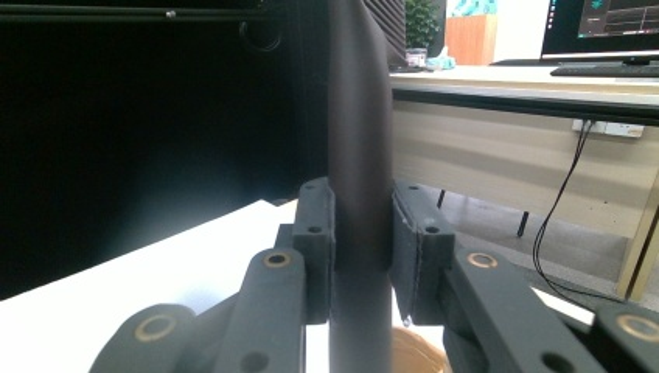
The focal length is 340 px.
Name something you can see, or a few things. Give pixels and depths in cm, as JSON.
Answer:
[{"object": "stick", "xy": [358, 156], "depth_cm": 9.0}]

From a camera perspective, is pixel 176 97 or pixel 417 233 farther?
pixel 176 97

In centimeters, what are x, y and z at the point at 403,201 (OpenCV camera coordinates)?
(2.0, 0.4, 9.2)

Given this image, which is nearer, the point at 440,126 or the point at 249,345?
the point at 249,345

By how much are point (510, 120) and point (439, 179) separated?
0.413m

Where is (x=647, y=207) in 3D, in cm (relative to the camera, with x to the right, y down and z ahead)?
(99.8, 6.9, 105.2)

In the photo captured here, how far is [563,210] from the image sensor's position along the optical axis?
122.2 cm

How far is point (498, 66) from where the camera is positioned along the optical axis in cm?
167.5

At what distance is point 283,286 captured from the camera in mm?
62

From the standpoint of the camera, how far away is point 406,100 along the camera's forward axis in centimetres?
113.1

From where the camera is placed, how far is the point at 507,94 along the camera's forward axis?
91.9 centimetres

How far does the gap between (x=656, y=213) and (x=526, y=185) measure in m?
0.369

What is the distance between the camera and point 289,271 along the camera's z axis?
0.219 feet

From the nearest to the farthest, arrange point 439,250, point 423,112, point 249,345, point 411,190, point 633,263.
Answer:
point 249,345 < point 439,250 < point 411,190 < point 633,263 < point 423,112

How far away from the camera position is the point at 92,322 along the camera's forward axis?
1.091 ft

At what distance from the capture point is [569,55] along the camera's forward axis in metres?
1.369

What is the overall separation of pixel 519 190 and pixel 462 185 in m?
0.235

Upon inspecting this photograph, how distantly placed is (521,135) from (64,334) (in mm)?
1368
